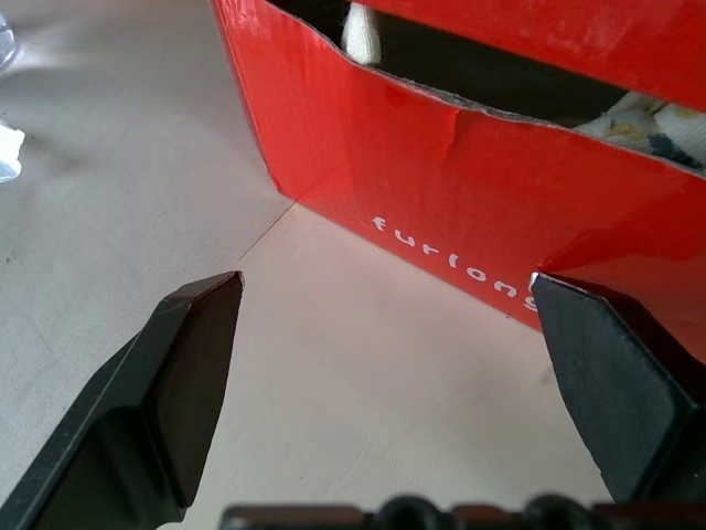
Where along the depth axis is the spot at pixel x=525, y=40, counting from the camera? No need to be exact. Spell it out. Seven centimetres
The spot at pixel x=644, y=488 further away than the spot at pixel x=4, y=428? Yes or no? No
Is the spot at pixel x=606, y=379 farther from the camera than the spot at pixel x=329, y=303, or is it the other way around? The spot at pixel x=329, y=303
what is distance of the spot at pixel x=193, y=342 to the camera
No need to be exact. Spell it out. Seven centimetres
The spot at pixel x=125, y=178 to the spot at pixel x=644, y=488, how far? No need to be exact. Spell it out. Twenty centimetres
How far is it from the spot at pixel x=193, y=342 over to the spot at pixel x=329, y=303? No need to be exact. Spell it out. Nine centimetres
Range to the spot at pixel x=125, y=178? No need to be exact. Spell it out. Eighteen centimetres
